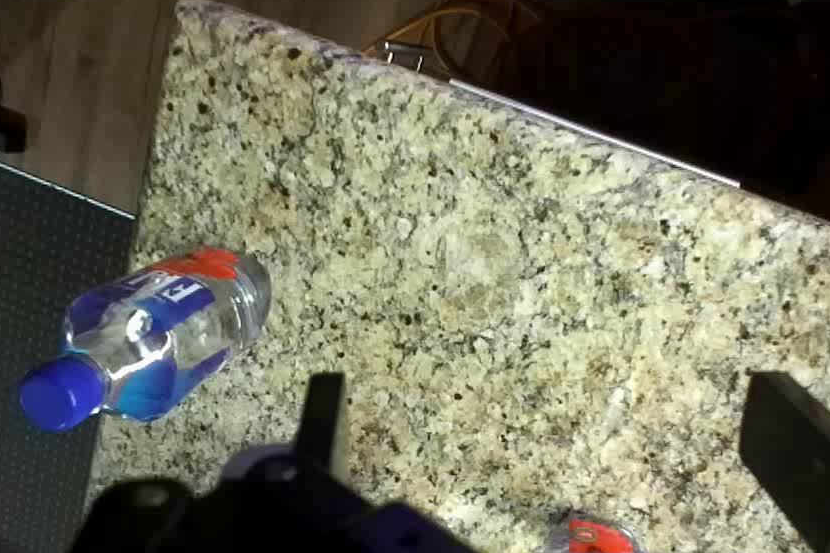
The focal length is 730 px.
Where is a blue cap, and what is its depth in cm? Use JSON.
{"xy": [60, 393], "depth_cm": 32.3}
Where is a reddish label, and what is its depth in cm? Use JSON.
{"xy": [597, 541], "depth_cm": 44.9}
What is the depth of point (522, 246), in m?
0.435
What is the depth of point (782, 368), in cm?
42.4
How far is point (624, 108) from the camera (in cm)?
116.3
